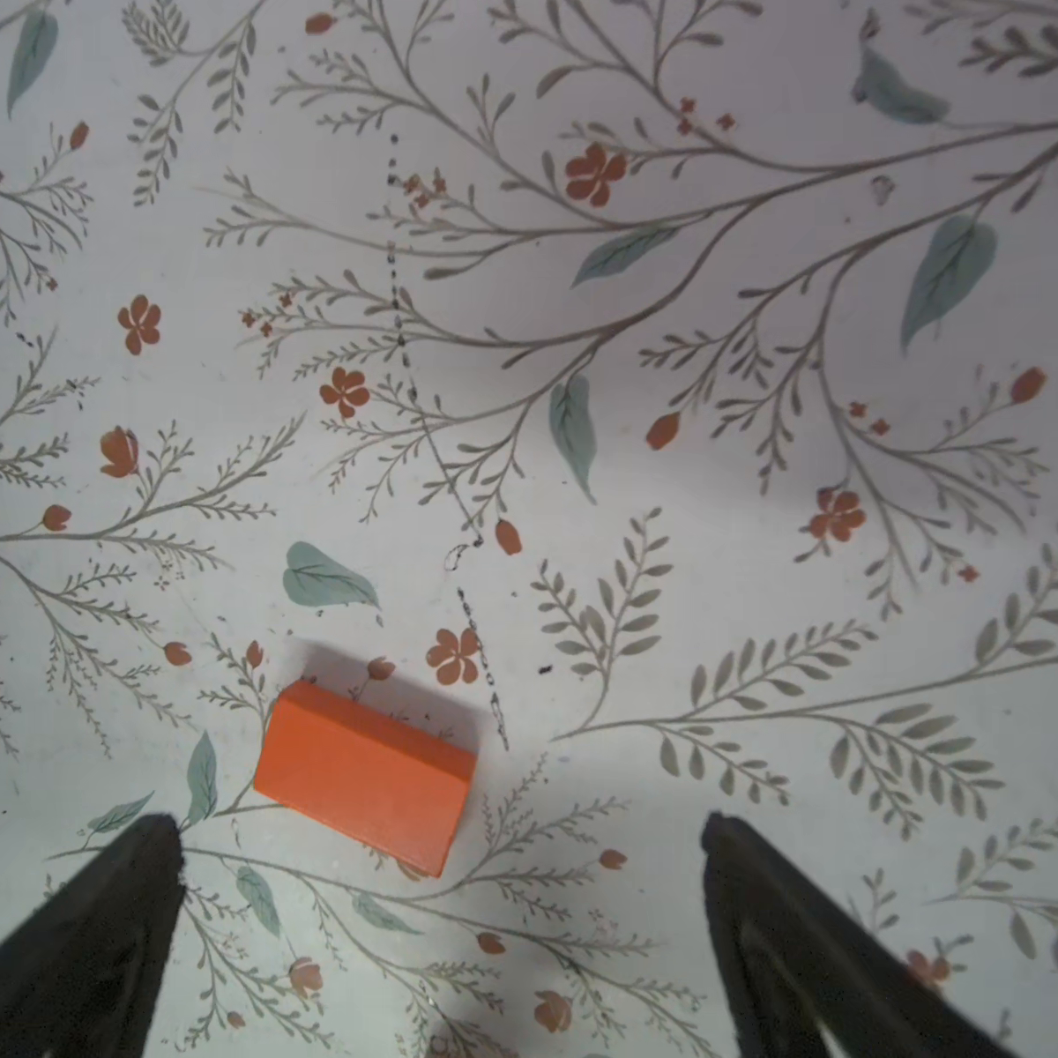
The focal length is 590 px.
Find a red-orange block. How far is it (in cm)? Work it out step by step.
Location: (363, 773)
Edge pixels: (266, 733), (458, 818)
Size in pixels = √((458 - 266)² + (818 - 733)²) = 210 px
Physical size ≈ 5.9 cm
Distance = focal length · physical size / size in pixels = 590 · 5.9 / 210 = 16.6 cm
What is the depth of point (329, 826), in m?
0.17
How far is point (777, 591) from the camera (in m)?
0.16
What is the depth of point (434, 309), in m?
0.17
